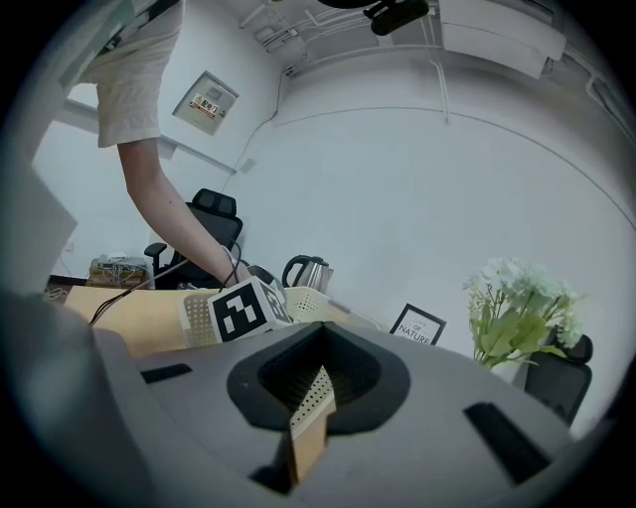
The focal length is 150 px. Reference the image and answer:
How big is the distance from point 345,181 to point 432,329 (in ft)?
2.995

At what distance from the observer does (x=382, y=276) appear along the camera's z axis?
76.8 cm

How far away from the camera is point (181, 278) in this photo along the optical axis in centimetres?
80.5

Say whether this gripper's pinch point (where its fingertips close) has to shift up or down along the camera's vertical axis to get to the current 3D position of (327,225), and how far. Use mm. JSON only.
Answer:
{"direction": "up", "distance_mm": 213}

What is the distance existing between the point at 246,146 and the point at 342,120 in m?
1.061

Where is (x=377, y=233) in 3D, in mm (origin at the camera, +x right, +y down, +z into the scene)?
(316, -94, 801)

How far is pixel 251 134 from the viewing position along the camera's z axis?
1.357 metres

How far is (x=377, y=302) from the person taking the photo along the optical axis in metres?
0.762

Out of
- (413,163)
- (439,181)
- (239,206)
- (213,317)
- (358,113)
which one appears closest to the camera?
(213,317)

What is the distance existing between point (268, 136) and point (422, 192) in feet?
5.397

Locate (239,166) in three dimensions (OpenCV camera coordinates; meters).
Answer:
(-0.876, -0.926, 1.406)

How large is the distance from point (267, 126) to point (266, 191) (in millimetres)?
913

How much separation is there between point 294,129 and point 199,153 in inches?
37.54

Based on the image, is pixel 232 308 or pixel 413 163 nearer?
pixel 232 308

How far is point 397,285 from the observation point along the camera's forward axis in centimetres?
72.2

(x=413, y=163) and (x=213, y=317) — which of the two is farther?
(x=413, y=163)

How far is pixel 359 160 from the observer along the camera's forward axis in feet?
2.896

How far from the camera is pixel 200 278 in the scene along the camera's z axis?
0.919 metres

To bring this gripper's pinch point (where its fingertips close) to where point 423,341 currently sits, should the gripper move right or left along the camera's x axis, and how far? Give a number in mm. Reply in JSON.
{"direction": "right", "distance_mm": 346}

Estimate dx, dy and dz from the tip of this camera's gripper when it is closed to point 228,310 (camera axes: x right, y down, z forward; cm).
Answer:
(-9.8, 1.5, 4.2)

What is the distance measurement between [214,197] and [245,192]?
0.457 meters

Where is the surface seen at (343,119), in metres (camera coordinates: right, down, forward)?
(0.185, -1.043, 0.963)

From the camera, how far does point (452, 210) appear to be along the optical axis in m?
0.609

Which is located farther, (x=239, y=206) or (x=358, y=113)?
(x=239, y=206)

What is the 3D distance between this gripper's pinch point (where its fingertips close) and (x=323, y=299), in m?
0.367

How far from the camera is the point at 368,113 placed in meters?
0.865

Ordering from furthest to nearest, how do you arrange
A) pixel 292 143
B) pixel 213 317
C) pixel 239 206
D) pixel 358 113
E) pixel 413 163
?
1. pixel 239 206
2. pixel 292 143
3. pixel 358 113
4. pixel 413 163
5. pixel 213 317
